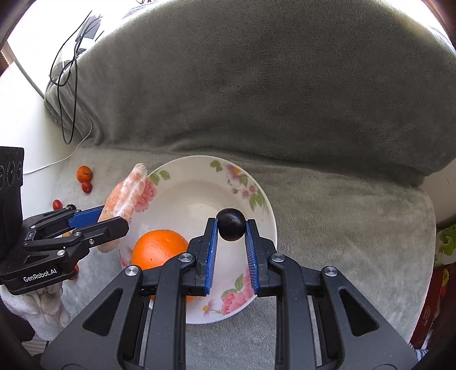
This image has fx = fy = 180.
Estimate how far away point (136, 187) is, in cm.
14.9
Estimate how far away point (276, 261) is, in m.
0.075
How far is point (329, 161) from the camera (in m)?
0.182
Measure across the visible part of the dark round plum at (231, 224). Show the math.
Real size ≈ 2.4 cm
Endpoints: (229, 208), (233, 241)
Apparent size = √((233 − 229)² + (241 − 208)²) = 33 px
